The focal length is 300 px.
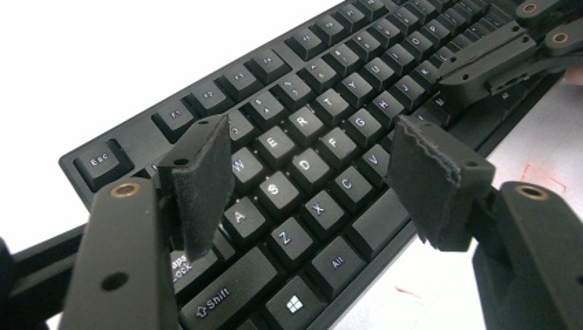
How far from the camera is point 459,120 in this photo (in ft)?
0.54

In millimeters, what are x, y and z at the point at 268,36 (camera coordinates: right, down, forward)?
(-14, -85, 197)

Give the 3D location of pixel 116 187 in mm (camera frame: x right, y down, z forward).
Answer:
(-43, 6, 73)

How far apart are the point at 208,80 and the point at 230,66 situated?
0.01 meters

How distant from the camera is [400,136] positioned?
0.10 metres

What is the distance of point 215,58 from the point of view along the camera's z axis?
183 millimetres

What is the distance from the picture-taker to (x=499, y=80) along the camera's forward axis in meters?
0.14

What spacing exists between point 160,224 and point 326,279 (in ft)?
0.25

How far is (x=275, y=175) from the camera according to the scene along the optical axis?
13.5 cm

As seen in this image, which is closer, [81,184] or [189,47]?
[81,184]

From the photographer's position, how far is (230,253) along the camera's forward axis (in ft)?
0.40

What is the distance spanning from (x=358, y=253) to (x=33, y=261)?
0.11 m

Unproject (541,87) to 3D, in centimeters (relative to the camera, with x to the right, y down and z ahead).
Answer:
(15.7, -4.8, 18.5)

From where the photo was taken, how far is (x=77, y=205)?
13.7 cm

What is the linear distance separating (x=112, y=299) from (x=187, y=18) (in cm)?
19.5

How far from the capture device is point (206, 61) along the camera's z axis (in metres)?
0.18

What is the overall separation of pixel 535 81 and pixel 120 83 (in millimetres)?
248

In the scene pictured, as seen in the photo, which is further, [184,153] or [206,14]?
[206,14]

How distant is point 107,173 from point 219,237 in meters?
0.06

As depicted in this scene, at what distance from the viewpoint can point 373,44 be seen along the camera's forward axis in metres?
0.18

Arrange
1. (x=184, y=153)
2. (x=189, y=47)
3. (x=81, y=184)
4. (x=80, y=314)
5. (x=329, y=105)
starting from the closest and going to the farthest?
(x=80, y=314) → (x=184, y=153) → (x=81, y=184) → (x=329, y=105) → (x=189, y=47)

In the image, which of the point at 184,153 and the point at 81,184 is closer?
the point at 184,153

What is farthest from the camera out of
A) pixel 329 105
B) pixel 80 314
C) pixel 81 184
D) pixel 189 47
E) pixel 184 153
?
pixel 189 47
